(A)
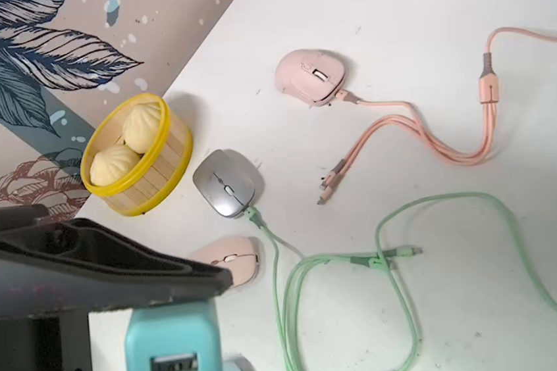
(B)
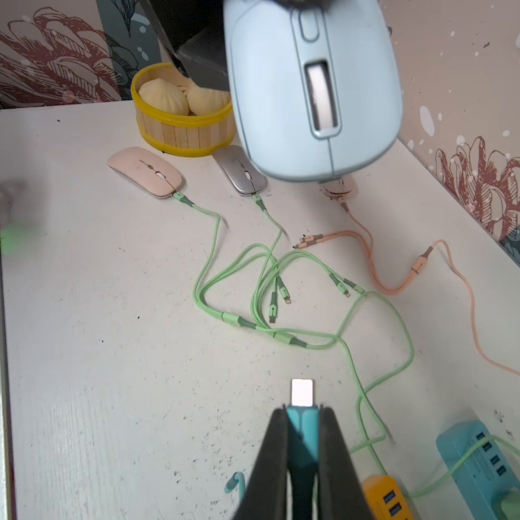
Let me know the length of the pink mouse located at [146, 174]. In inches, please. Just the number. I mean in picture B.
4.4
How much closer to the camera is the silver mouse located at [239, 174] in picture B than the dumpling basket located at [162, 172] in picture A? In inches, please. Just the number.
5.5
